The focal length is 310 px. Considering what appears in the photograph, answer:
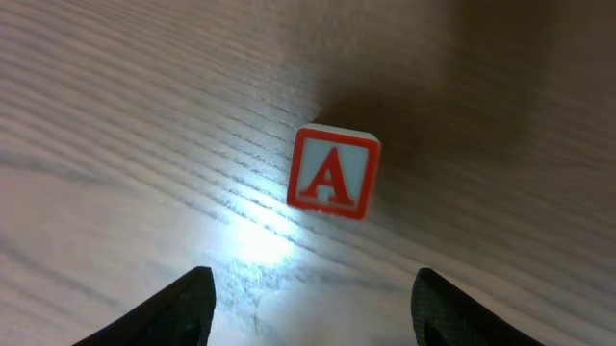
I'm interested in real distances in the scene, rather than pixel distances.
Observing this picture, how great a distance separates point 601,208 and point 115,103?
0.716 ft

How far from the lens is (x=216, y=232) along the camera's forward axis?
0.152 metres

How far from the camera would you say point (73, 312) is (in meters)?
0.174

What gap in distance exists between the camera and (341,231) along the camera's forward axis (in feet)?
0.474

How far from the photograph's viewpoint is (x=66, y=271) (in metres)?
0.168

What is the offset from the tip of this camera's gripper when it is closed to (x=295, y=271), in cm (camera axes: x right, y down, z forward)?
(-0.7, 1.4, 5.6)

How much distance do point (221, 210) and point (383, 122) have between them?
0.085 m

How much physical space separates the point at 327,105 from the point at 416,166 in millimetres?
46

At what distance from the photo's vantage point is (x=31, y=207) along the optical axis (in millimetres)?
163

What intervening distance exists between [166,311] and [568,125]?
0.505 feet

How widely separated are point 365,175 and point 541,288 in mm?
104

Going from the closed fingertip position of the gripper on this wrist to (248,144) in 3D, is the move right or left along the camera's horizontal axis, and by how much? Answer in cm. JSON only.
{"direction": "left", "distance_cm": 2.7}

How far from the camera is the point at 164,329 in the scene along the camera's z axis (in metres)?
0.066

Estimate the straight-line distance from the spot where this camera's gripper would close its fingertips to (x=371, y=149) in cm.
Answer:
4.8

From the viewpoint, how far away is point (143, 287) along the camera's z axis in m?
0.164

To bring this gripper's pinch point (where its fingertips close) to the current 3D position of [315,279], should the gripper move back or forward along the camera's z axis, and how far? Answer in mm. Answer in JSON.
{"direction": "forward", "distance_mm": 56}

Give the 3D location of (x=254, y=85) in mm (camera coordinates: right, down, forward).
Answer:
(-24, -39, 136)

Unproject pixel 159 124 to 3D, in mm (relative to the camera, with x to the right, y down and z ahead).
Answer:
(-70, -23, 145)

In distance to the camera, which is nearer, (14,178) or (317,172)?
(317,172)

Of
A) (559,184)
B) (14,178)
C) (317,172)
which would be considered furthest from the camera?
(14,178)

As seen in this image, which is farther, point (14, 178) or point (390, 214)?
point (14, 178)

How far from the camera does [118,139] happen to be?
5.85 inches

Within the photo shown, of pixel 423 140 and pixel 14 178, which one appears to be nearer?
pixel 423 140

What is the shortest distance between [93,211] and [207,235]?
6.2 centimetres

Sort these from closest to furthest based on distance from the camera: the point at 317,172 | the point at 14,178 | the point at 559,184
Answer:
the point at 317,172, the point at 559,184, the point at 14,178

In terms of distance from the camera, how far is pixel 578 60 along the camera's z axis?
11.9 centimetres

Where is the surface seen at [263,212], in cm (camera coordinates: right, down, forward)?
(-2.2, 1.8, 14.7)
